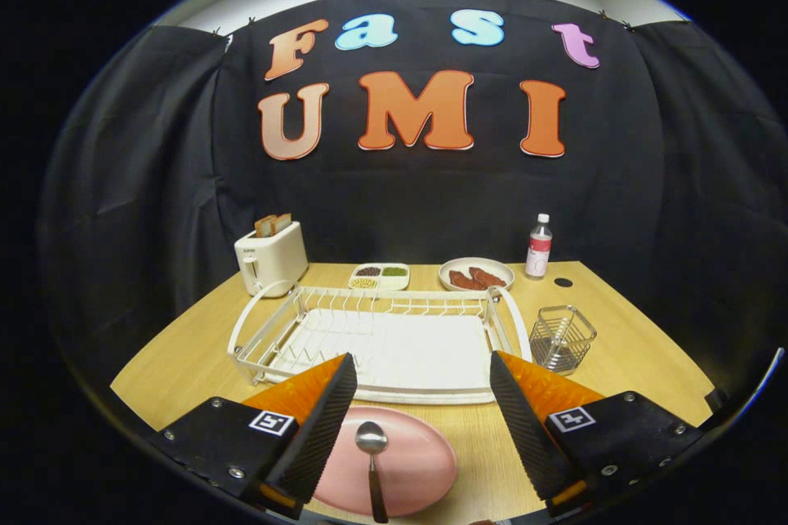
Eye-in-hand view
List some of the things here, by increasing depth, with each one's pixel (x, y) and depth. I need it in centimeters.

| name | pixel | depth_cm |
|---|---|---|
| wire mesh basket | [561, 337] | 36.5 |
| white dish rack | [405, 347] | 42.2 |
| white toaster | [263, 262] | 52.3 |
| clear plastic bottle | [540, 237] | 62.3 |
| white divided tray | [380, 282] | 64.4 |
| white round plate | [497, 269] | 69.7 |

